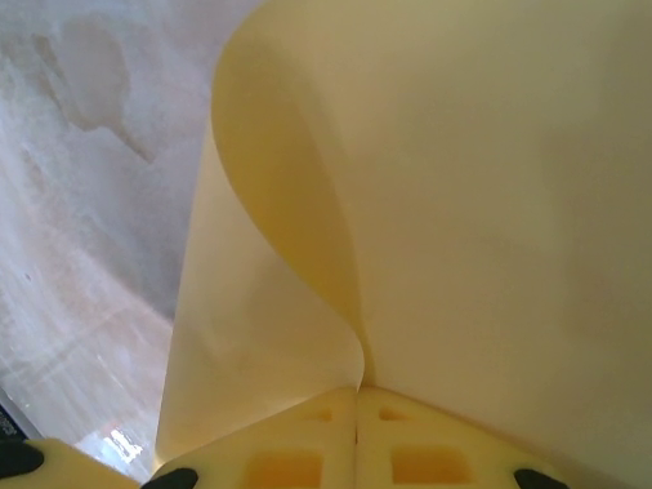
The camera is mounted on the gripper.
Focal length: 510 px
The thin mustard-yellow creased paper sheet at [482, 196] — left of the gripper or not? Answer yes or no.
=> No
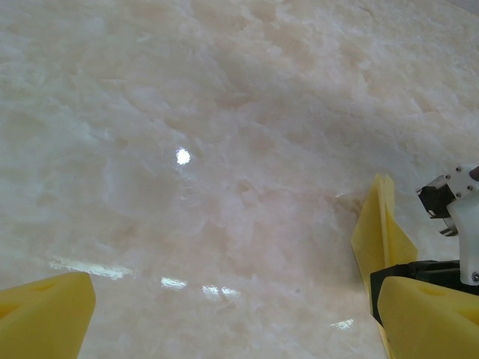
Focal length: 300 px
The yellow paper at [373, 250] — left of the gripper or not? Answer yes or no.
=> No
